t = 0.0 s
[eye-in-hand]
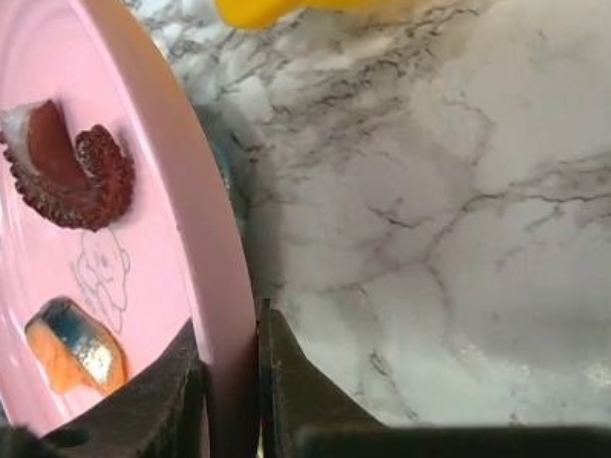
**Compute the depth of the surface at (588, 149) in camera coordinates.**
21.2cm or so.

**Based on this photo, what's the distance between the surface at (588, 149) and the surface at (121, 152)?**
About 15.5cm, straight-line.

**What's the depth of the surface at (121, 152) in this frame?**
Estimated at 16.4cm.

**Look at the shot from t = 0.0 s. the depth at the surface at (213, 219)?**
Estimated at 10.8cm.

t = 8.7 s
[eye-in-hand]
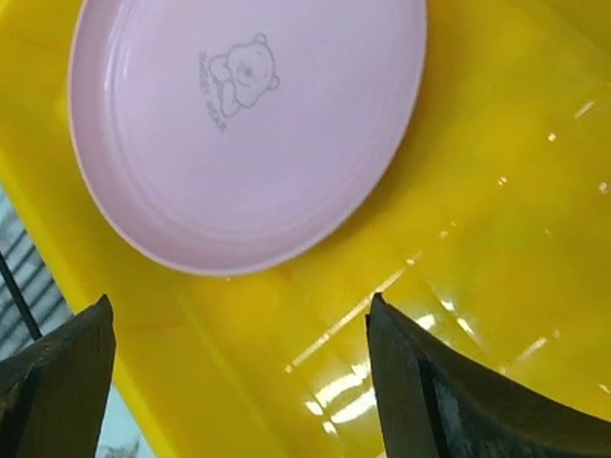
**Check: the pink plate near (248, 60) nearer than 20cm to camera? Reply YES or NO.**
NO

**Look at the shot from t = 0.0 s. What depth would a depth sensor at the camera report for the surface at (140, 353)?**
18.4cm from the camera.

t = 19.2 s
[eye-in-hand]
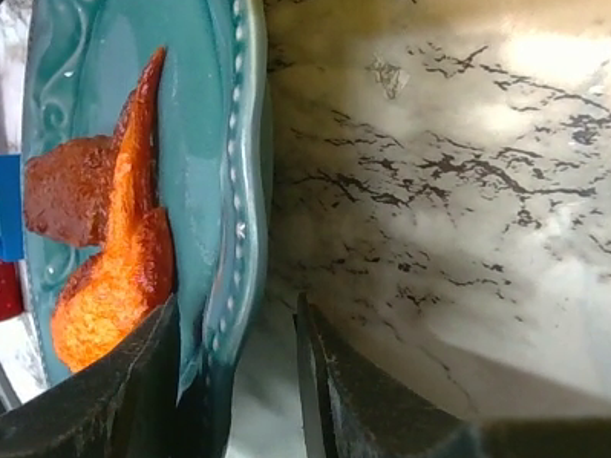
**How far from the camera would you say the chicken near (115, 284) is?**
The depth is 16.3cm.

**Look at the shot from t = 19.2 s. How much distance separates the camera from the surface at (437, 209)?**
I'd say 11.9cm.

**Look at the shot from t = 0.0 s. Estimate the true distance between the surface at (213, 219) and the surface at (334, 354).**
My estimate is 21.4cm.

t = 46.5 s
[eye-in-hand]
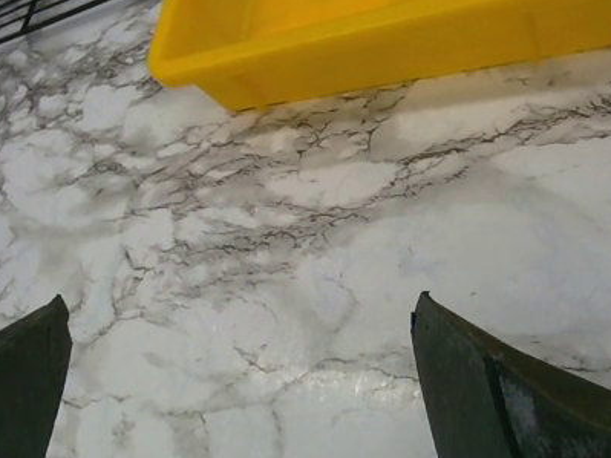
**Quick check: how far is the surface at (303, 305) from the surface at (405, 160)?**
roughly 8.9cm

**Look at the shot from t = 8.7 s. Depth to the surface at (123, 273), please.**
It's 30.5cm away.

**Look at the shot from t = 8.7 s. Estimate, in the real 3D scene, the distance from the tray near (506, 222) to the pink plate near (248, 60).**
About 14.7cm apart.

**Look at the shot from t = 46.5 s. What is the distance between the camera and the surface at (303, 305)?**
Close to 30.1cm.

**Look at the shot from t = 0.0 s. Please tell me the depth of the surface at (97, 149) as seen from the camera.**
16.0cm or so.

